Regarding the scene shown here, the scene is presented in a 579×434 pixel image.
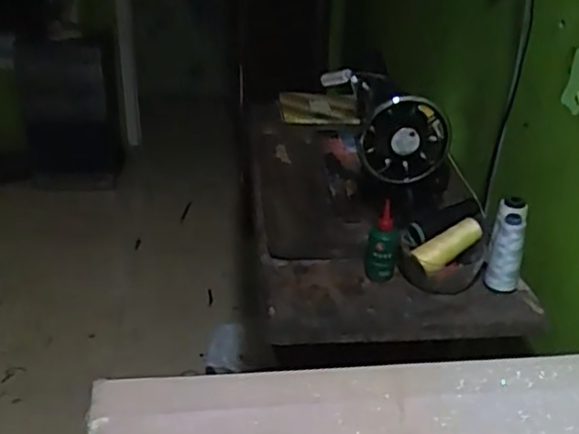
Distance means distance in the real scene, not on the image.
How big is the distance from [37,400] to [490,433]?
52.11 inches

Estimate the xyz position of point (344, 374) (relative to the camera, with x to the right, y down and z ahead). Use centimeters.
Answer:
(6.3, 18.1, 75.6)

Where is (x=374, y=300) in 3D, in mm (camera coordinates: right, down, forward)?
(115, 114, 888)

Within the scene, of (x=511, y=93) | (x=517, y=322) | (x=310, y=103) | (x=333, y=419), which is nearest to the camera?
(x=333, y=419)

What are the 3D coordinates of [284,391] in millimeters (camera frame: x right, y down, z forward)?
(-5, 192, 728)

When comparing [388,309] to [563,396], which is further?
[388,309]

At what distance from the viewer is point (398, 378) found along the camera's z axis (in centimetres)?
75.0

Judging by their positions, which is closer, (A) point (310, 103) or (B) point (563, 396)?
(B) point (563, 396)

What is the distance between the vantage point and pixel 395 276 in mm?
922

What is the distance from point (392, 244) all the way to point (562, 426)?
320mm

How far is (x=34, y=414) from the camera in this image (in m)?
1.632

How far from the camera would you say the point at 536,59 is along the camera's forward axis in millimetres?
913

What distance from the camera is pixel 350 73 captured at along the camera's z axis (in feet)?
3.675

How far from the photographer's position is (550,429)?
2.227ft

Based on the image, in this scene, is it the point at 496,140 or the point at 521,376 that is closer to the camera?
the point at 521,376

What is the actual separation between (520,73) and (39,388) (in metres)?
1.395

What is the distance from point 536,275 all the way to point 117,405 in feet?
1.840

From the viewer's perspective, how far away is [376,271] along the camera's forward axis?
3.011 feet

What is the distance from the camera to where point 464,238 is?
90.9cm

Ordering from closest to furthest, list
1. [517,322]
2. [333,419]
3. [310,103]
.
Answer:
[333,419] < [517,322] < [310,103]

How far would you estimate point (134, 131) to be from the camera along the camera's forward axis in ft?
8.749

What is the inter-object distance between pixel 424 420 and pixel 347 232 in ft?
1.254

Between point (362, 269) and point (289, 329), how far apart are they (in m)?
0.146
